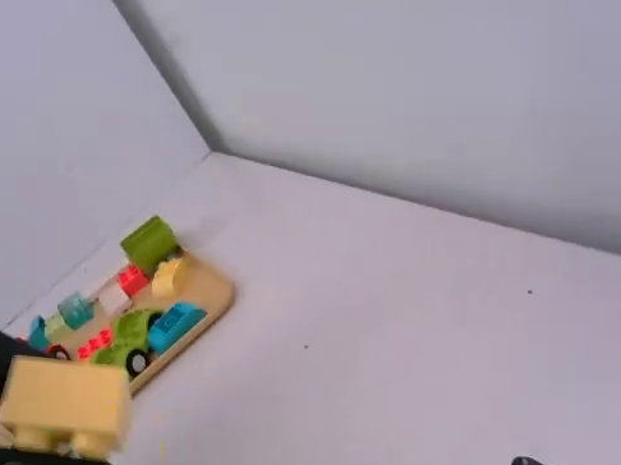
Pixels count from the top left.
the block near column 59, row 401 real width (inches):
1
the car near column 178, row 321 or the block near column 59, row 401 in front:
block
